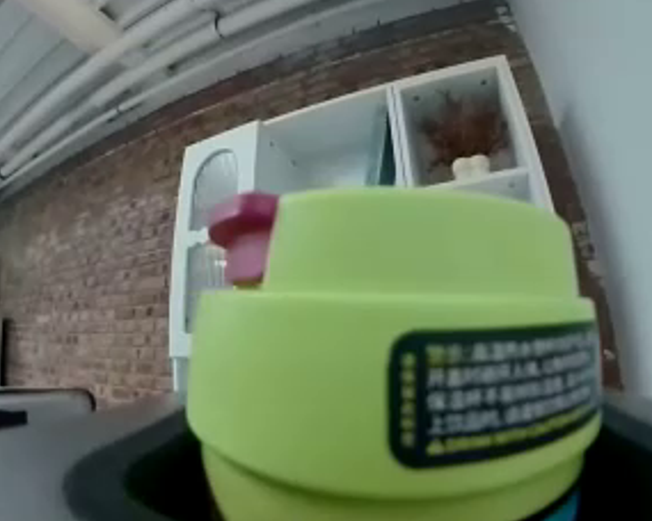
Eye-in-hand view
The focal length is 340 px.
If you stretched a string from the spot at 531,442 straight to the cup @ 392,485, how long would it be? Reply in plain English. The segment joining the spot at 531,442 and the cup @ 392,485 has a length of 3.1 centimetres.
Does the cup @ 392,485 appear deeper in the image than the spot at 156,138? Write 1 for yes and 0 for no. 0
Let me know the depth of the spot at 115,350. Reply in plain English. In camera coordinates, the spot at 115,350 has a depth of 155.2 centimetres.
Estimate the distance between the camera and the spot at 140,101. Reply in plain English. As far as I can tell, the spot at 140,101 is 169.4 centimetres from the camera.
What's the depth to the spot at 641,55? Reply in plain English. The depth of the spot at 641,55 is 38.0 centimetres.
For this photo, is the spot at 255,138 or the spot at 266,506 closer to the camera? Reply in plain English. Between the spot at 255,138 and the spot at 266,506, the one more in the foreground is the spot at 266,506.
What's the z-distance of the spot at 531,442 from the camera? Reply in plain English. The spot at 531,442 lies at roughly 6.0 centimetres from the camera.
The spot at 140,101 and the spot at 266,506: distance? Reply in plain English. Taking depth into account, the spot at 140,101 and the spot at 266,506 are 210.9 centimetres apart.
